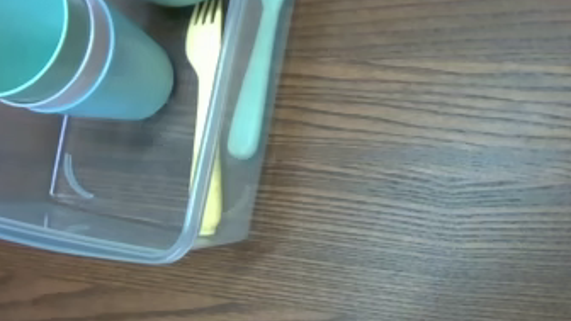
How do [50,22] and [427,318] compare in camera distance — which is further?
[50,22]

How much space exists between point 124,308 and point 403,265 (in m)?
0.196

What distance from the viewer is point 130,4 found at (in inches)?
16.67

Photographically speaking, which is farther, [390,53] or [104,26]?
[390,53]

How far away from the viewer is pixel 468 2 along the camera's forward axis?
341mm

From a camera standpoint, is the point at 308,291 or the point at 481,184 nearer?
the point at 481,184

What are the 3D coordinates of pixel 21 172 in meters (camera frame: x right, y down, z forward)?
(-0.172, 0.009, 0.386)

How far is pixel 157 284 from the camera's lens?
1.263ft

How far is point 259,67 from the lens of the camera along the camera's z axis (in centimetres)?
32.0

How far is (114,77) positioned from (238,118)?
0.257 feet

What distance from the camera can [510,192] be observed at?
0.315 m

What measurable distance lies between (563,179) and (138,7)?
0.315m

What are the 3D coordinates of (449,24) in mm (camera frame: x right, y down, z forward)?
(104, -86, 343)

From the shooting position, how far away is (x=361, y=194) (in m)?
0.346

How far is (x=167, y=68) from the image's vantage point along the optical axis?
1.290 feet

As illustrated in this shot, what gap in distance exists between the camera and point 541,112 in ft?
1.035

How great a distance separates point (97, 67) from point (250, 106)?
0.270 feet

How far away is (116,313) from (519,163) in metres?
0.286

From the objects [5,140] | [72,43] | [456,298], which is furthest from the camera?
[5,140]

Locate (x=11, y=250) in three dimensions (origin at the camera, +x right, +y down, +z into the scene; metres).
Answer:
(-0.201, 0.067, 0.429)

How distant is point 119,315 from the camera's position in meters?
0.391

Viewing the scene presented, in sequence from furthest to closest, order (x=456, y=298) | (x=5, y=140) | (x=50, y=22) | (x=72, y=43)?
(x=5, y=140) > (x=50, y=22) > (x=456, y=298) > (x=72, y=43)

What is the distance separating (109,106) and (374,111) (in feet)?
0.533
